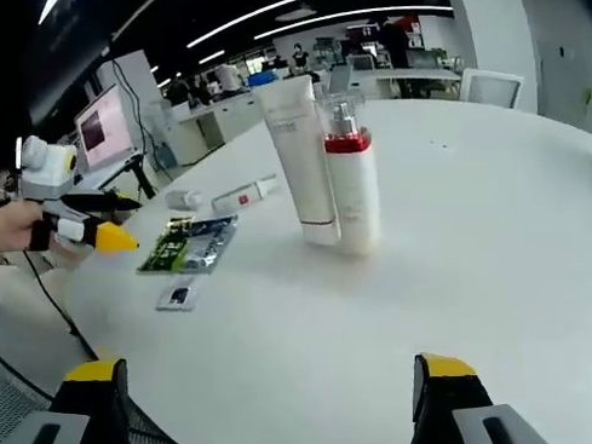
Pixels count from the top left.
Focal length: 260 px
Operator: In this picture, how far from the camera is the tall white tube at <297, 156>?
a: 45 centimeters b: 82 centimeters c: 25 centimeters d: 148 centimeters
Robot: c
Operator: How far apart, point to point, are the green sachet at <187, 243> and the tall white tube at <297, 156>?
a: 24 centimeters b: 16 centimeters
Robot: a
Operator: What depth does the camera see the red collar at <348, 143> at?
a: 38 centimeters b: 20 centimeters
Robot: b
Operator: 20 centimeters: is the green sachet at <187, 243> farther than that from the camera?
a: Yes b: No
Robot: a
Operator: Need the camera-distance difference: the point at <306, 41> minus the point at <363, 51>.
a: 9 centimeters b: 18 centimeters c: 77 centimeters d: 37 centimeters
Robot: c
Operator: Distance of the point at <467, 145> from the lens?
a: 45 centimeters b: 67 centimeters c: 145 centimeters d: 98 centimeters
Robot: a
